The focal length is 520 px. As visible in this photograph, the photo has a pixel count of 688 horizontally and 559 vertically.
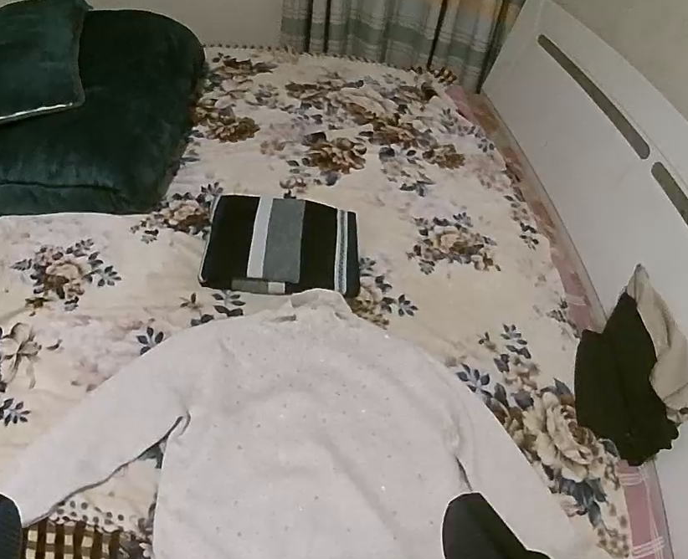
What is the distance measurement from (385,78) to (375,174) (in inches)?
22.68

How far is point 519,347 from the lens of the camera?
1013 mm

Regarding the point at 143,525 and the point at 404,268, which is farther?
the point at 404,268

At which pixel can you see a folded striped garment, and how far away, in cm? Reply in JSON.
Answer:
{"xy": [279, 243], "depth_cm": 100.5}

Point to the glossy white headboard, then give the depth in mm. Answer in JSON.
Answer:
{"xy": [670, 246], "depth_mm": 998}

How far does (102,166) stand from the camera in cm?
97.5

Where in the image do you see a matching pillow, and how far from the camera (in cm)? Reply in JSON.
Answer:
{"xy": [12, 67], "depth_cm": 99.4}

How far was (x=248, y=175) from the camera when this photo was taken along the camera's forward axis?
1186 millimetres

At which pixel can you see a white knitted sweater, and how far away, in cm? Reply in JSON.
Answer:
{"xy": [294, 438], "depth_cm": 76.6}

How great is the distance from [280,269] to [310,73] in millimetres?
902

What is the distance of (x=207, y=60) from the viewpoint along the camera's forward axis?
1539 millimetres

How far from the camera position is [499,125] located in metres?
1.704

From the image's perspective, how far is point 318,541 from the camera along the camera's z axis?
2.193ft

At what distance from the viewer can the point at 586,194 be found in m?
1.291

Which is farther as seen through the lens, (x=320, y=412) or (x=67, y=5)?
(x=67, y=5)

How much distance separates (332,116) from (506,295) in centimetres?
69.3

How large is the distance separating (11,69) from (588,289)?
151.4 centimetres

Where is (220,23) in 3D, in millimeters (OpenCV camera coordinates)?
(-427, -1012, 1796)

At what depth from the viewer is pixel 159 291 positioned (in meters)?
0.919

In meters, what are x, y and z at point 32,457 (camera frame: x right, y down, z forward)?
(-0.463, 0.264, 0.635)

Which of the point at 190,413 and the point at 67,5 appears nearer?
the point at 190,413
